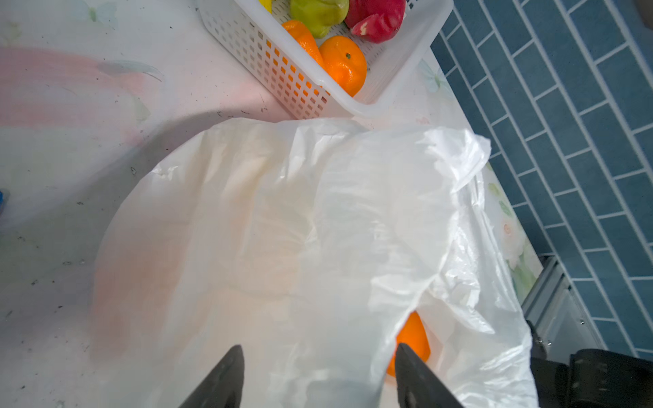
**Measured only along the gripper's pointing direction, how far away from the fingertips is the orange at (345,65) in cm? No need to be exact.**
28

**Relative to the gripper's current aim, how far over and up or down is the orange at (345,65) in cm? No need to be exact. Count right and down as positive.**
(+3, -12)

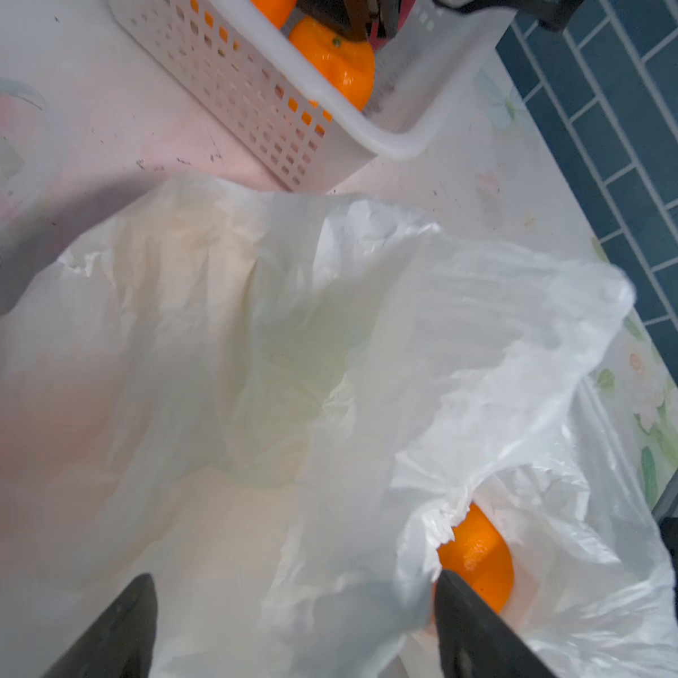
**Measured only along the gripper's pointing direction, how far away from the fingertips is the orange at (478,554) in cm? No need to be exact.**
8

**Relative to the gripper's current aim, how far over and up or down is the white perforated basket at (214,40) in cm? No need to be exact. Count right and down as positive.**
(-5, -15)

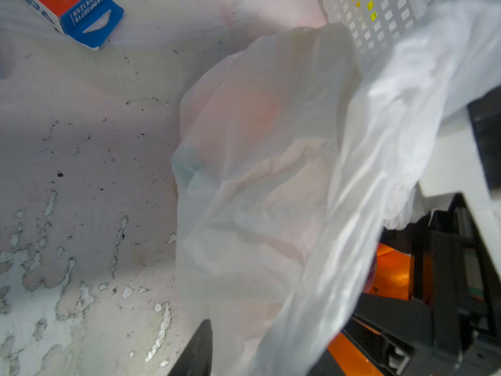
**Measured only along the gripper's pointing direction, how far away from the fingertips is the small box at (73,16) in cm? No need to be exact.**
13

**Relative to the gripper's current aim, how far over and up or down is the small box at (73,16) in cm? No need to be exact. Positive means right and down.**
(-13, -13)

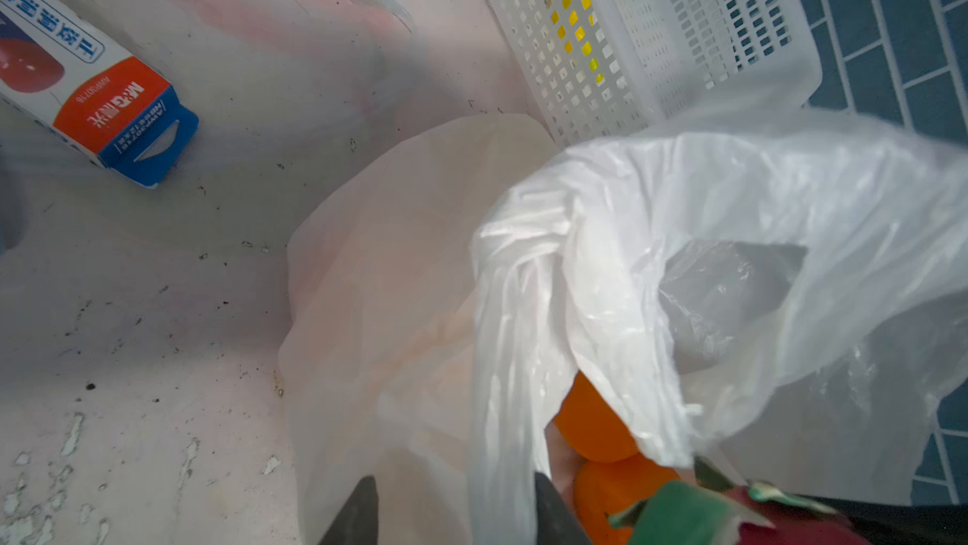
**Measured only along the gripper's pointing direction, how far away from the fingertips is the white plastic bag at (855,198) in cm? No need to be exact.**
3

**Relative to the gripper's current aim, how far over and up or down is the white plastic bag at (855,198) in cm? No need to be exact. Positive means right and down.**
(+11, -6)

